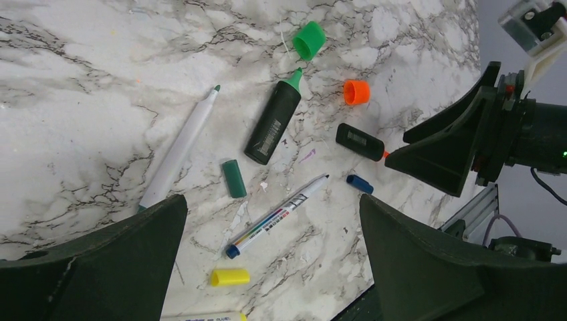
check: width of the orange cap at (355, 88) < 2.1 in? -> yep
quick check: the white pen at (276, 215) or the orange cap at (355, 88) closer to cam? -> white pen
